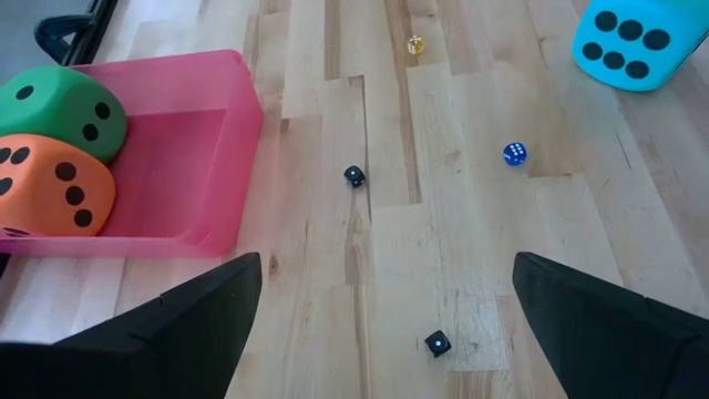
If detections are sorted by top-left-origin y in ascending order, which comes first, the bright green die at 58,105 or the orange die at 58,184?
(a) the bright green die (b) the orange die
a
Which side of the frame should the arm head for if it wants to touch the orange die at 58,184: right or left?
(a) right (b) left
b
Which side of the photo, top or bottom, should a crop start from so that the bright green die at 58,105 disappears before the orange die at 58,184?
(a) bottom (b) top
b
